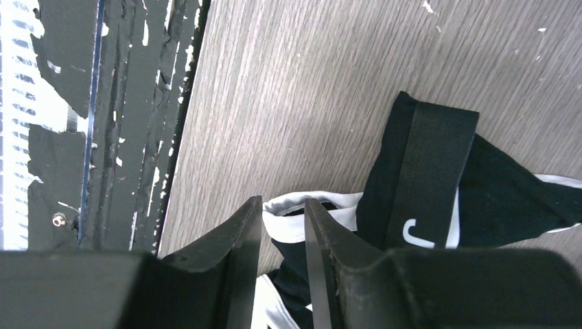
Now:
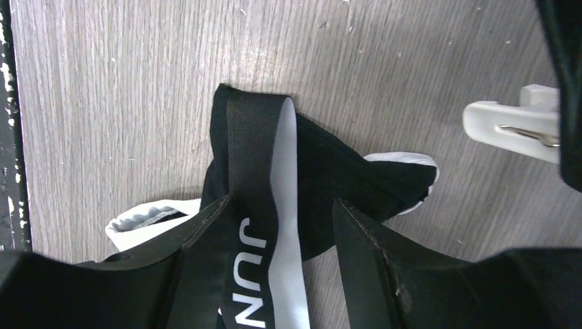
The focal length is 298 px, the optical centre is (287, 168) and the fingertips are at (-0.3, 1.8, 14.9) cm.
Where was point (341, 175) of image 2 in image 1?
[499, 190]
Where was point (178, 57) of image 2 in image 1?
[363, 62]
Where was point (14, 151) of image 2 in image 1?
[174, 127]
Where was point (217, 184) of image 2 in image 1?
[384, 183]
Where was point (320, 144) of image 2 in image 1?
[489, 159]
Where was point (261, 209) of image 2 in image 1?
[431, 214]
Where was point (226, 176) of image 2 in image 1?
[395, 177]
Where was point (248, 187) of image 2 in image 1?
[420, 191]
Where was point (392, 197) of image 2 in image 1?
[555, 216]
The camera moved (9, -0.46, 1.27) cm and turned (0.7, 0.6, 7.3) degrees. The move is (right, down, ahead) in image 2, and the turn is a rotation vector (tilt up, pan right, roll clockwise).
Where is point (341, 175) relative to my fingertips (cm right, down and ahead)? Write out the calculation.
In image 1: (499, 190)
Lens distortion: small
Corrected for the turn = (499, 190) rotated by (-0.7, -0.6, -7.3) degrees = (496, 167)
Shift in x = 496 - 341 = 155 px
Pixels from centre = 496 - 287 = 209 px
Depth = (focal length · move right - pixels from centre · move ahead) / shift = (298 · 9 - 209 · 1.27) / 155 = (2682 - 265.43) / 155 = 2416.57 / 155 = 15.6 cm
Right of the camera = (x - centre x) · depth / focal length = (341 - 287) · 15.6 / 298 = 2.8 cm
Down from the camera = (y - centre y) · depth / focal length = (175 - 168) · 15.6 / 298 = 0.4 cm
Offset = (right, down, depth) - fingertips = (2.8, 0.4, 15.6) - (-0.3, 1.8, 14.9) = (3.1, -1.4, 0.7) cm
Between the fingers? maybe
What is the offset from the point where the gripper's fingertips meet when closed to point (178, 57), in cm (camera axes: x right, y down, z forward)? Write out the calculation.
In image 1: (363, 62)
Lens distortion: small
Corrected for the turn = (363, 62) rotated by (-0.7, -0.6, -7.3) degrees = (346, 58)
Shift in x = 346 - 178 = 168 px
Pixels from centre = 346 - 287 = 59 px
Depth = (focal length · move right - pixels from centre · move ahead) / shift = (298 · 9 - 59 · 1.27) / 168 = (2682 - 74.93) / 168 = 2607.07 / 168 = 15.5 cm
Right of the camera = (x - centre x) · depth / focal length = (178 - 287) · 15.5 / 298 = -5.7 cm
Down from the camera = (y - centre y) · depth / focal length = (57 - 168) · 15.5 / 298 = -5.8 cm
Offset = (right, down, depth) - fingertips = (-5.7, -5.8, 15.5) - (-0.3, 1.8, 14.9) = (-5.4, -7.6, 0.6) cm
Between the fingers? no
